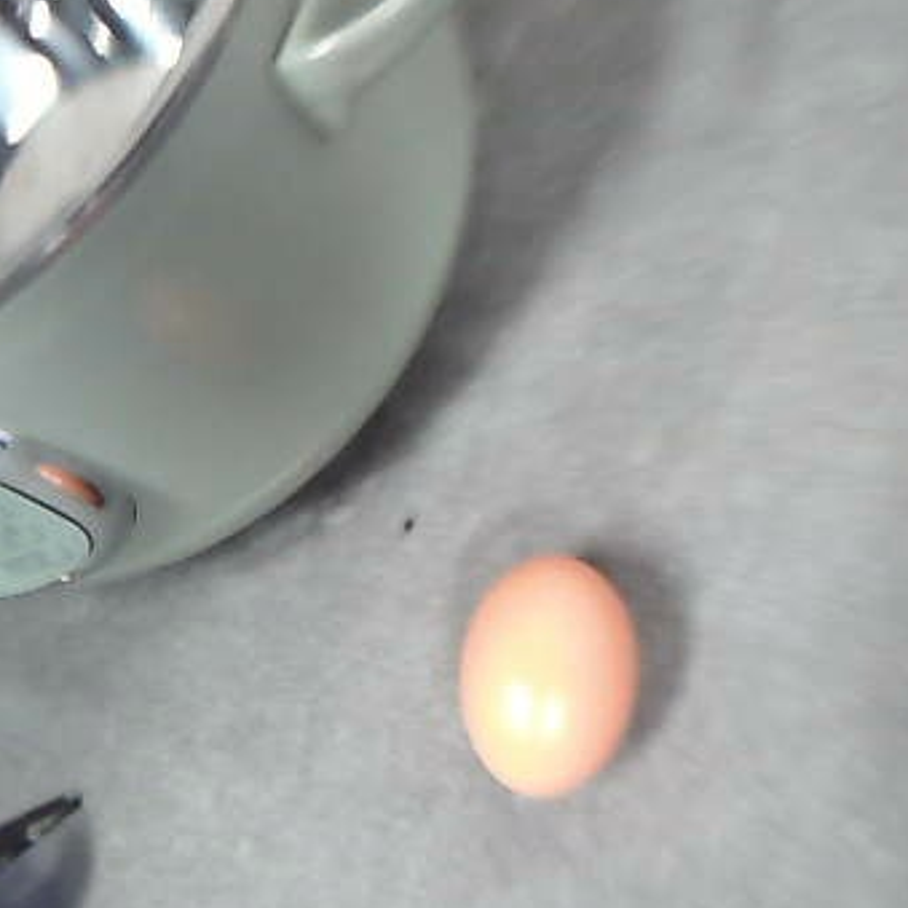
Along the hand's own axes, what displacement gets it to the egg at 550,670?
right by 0.5 centimetres, down by 4.6 centimetres, forward by 14.1 centimetres

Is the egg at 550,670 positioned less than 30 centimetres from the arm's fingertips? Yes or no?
yes

